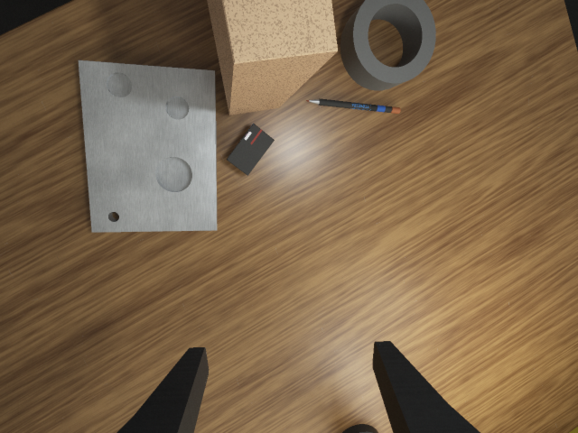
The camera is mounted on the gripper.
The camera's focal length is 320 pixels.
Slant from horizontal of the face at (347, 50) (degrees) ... 90
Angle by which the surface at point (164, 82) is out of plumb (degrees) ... 90
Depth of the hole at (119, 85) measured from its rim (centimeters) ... 0.6
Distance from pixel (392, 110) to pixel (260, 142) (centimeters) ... 20.3
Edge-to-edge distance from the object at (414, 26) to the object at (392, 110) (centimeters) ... 2.1
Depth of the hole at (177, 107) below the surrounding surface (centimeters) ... 1.1
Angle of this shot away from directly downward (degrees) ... 15
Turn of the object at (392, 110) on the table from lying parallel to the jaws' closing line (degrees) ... 6
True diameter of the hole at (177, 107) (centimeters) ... 2.9
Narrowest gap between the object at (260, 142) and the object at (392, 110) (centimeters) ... 7.3
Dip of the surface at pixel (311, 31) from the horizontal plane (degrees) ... 0
